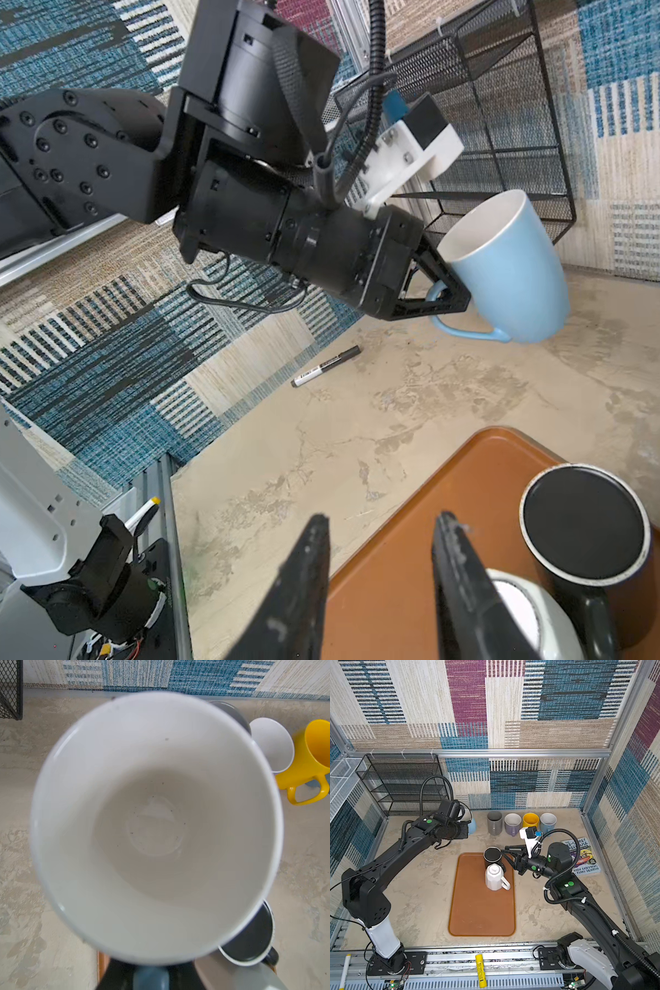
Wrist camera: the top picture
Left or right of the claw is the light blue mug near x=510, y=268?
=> Right.
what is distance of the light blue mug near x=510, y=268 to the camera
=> About 27.2 centimetres.
